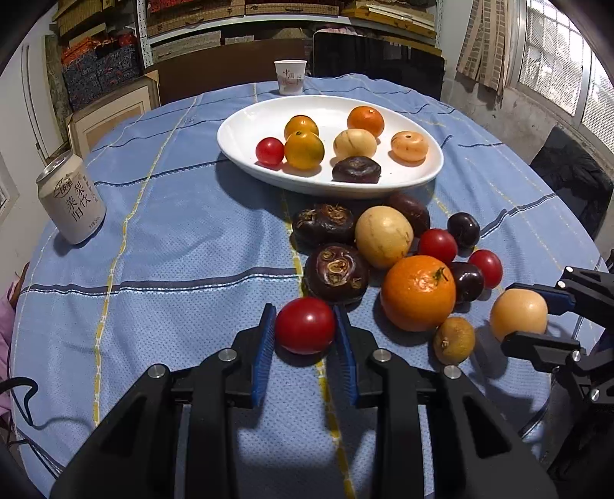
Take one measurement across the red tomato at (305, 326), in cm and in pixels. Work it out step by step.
Actual size ≈ 3.0 cm
Opposite edges: (305, 296), (305, 355)
Size in pixels = 355 − 296 = 59 px
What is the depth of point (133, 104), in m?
0.82
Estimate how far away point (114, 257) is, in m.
0.16
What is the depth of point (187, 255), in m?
0.16
